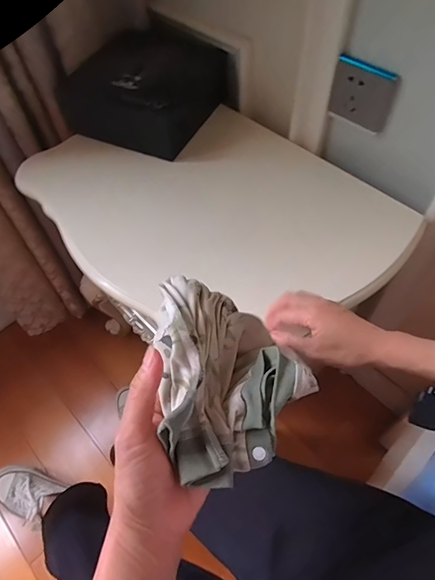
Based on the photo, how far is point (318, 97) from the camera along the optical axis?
0.597 metres

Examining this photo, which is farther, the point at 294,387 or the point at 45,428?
the point at 45,428

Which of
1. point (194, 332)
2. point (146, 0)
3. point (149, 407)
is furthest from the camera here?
point (146, 0)

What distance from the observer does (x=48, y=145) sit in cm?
78.6

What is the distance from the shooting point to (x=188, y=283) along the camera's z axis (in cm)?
28.7

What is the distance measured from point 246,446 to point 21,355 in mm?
1029

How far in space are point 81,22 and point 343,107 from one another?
474 mm

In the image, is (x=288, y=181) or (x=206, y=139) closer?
(x=288, y=181)

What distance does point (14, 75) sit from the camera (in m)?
0.676

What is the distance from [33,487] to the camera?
849mm

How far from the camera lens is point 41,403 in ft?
3.487

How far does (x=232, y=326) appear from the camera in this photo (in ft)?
0.992

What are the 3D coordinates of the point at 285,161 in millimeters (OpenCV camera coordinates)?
(112, -209, 637)

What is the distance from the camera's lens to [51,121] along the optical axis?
0.755m

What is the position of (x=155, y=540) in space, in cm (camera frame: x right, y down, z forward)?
(-3.8, 15.1, 23.5)

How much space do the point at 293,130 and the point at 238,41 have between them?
6.81 inches

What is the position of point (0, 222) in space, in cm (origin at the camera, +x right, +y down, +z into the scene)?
(-46.3, -14.5, 83.5)

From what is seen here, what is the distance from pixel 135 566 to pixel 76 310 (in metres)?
0.973

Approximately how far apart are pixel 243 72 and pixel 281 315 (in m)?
0.484

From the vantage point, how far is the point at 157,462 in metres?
0.238

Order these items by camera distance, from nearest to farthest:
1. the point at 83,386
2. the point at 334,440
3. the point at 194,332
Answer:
the point at 194,332 → the point at 334,440 → the point at 83,386

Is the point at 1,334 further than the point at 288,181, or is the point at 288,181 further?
the point at 1,334

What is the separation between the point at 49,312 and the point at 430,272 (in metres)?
0.943
